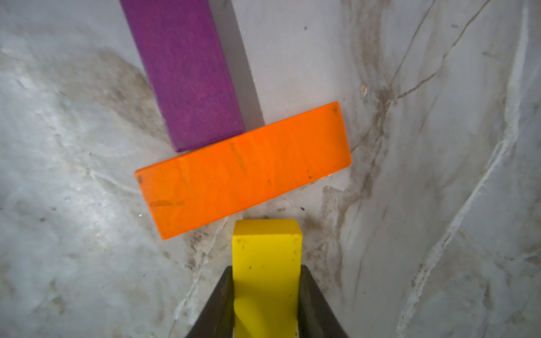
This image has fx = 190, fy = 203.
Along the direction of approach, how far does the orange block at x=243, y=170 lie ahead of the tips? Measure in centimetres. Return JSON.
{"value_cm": 0.8}

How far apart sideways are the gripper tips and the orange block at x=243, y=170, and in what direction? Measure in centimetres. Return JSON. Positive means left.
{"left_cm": 1.0}

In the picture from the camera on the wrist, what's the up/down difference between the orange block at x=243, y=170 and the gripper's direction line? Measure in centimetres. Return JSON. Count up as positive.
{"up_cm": 5.2}

